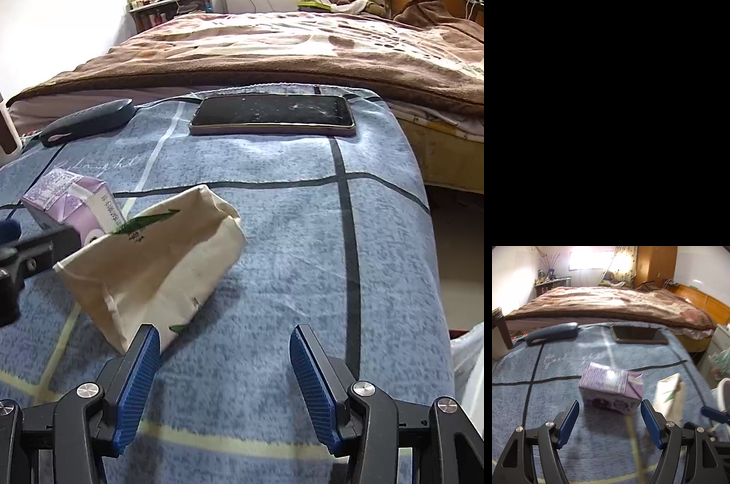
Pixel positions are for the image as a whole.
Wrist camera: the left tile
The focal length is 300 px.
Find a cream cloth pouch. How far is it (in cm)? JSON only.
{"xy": [156, 261], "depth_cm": 14.4}
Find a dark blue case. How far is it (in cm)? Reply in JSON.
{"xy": [88, 123], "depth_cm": 31.6}
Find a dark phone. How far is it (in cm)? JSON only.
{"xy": [273, 116], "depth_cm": 25.9}
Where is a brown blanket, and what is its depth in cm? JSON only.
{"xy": [326, 48], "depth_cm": 66.4}
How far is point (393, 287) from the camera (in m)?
0.13
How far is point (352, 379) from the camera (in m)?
0.08
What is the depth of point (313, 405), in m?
0.09
